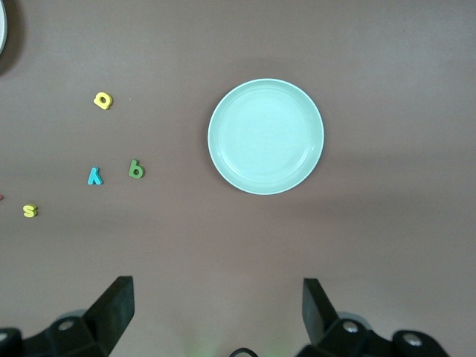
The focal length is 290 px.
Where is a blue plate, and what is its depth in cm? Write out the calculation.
Pixel: (266, 128)
Opposite edges: (224, 177), (307, 95)
Apparent size = √((307 − 224)² + (177 − 95)²) = 117 px
Actual size ≈ 19.9 cm
Depth = focal length × actual size / apparent size = 290 × 19.9 / 117 = 49.3 cm
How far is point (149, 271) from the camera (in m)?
0.592
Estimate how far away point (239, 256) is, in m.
0.583
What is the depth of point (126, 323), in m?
0.139
